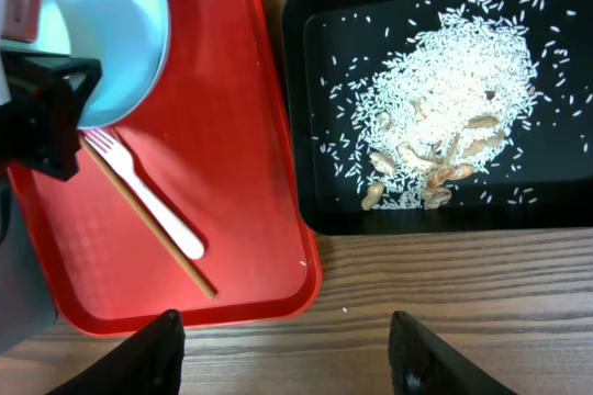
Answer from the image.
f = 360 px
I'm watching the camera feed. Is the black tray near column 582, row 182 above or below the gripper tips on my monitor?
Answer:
above
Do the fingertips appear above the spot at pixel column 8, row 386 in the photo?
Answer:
yes
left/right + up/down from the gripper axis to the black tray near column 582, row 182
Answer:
right: 22.5 cm, then down: 3.1 cm
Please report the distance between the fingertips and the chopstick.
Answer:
28.2 cm
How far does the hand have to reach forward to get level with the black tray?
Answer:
17.9 cm
